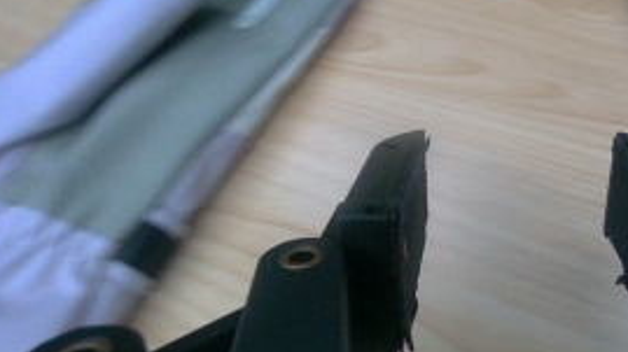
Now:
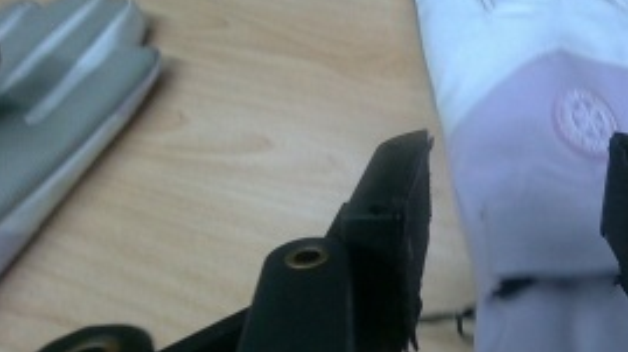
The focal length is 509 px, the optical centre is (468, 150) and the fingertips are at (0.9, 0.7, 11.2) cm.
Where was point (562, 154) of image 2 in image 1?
out of view
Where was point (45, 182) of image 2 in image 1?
[267, 86]
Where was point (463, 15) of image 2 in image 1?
out of view
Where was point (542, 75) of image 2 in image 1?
out of view
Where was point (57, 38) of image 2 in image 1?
out of view
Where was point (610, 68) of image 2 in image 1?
out of view
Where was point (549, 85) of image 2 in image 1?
out of view
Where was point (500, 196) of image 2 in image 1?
out of view
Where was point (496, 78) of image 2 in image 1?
out of view
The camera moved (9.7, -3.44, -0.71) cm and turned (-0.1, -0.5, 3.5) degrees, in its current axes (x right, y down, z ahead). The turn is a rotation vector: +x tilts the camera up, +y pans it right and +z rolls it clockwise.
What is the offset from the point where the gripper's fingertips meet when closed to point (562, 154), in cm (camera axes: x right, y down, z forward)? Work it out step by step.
Match in image 1: out of view, so can't triangulate
Depth ≈ 17.9 cm
Right of the camera = (x - centre x) · depth / focal length = (562 - 468) · 17.9 / 509 = 3.3 cm
Down from the camera = (y - centre y) · depth / focal length = (154 - 150) · 17.9 / 509 = 0.1 cm
Offset = (right, down, depth) - fingertips = (3.3, 0.1, 17.9) - (0.9, 0.7, 11.2) = (2.4, -0.6, 6.7) cm
Between the fingers? no
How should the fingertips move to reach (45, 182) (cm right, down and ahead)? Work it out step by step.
Match in image 1: (267, 86)
Lens distortion: small
Without the rotation = (267, 86) rotated by (0.1, 0.5, -3.5) degrees = (269, 98)
Parallax in x = 269 - 45 = 224 px
Pixels from centre = 269 - 468 = -199 px
Depth = (focal length · move right - pixels from centre · move ahead) / parallax = (509 · 9.7 - (-199) · (-0.71)) / 224 = (4937.3 - 141.29) / 224 = 4796.01 / 224 = 21.4 cm
Right of the camera ≈ -18.0 cm
Down from the camera ≈ 1.4 cm
Offset = (right, down, depth) - fingertips = (-18.0, 1.4, 21.4) - (0.9, 0.7, 11.2) = (-18.9, 0.7, 10.2) cm
Between the fingers? no
